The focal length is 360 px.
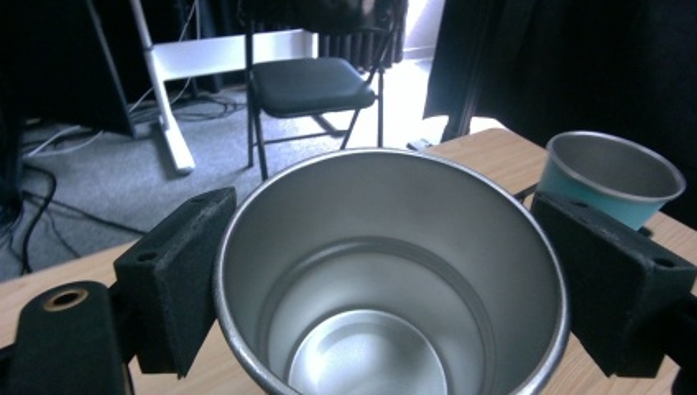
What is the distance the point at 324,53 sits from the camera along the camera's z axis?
217.8 cm

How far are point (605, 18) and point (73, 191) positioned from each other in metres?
2.00

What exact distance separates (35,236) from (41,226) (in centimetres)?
4.8

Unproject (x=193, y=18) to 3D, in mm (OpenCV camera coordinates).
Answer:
(-761, -875, 1734)

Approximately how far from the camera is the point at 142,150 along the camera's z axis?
161.4cm

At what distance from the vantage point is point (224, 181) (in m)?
1.46

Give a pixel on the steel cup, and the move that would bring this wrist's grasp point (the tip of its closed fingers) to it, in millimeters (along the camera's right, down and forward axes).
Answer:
[387,272], offset (3, 17, 1)

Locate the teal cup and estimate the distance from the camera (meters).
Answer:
[613,175], 0.283 meters

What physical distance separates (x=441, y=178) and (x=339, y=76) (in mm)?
1210

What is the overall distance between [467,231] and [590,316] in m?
0.03

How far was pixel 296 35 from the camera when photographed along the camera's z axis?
1.82m

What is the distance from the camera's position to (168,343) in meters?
0.07

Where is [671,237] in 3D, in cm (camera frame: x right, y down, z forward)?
(39.0, 4.8, 42.8)

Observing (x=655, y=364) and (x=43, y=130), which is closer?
(x=655, y=364)

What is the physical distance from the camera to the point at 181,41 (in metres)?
1.60

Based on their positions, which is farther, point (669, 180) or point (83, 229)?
point (83, 229)

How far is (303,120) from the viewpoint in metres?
1.88

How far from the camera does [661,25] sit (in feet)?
3.37

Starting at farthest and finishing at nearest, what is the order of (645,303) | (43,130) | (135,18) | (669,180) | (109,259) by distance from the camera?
(43,130) → (135,18) → (109,259) → (669,180) → (645,303)
